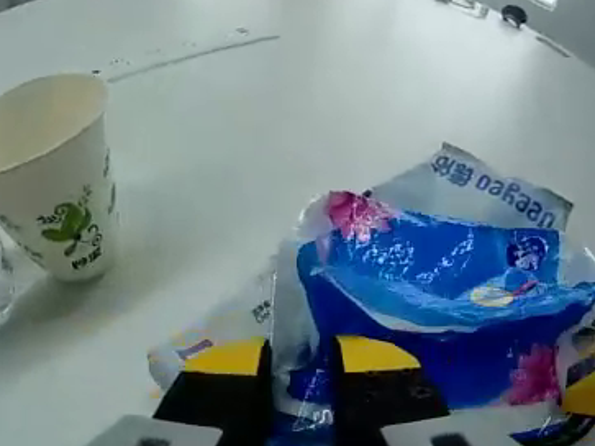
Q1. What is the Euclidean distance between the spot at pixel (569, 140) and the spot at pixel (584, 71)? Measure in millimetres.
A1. 923

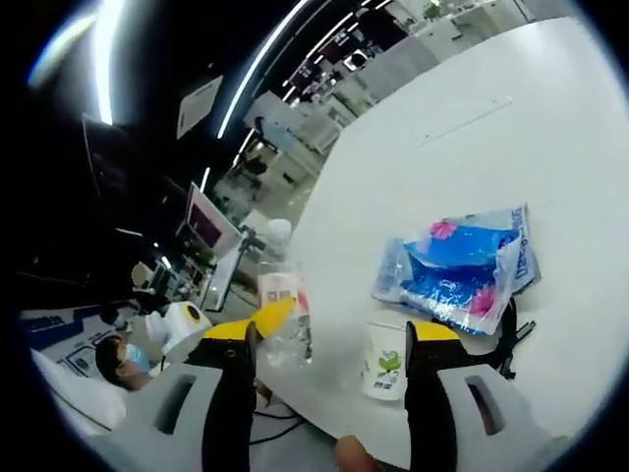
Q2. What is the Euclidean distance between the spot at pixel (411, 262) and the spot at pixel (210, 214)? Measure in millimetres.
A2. 614

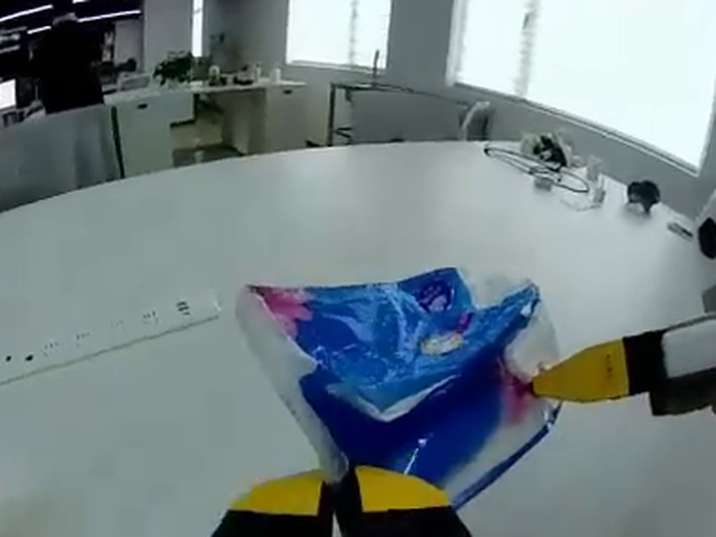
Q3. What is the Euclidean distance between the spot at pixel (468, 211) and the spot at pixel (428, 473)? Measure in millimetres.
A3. 686

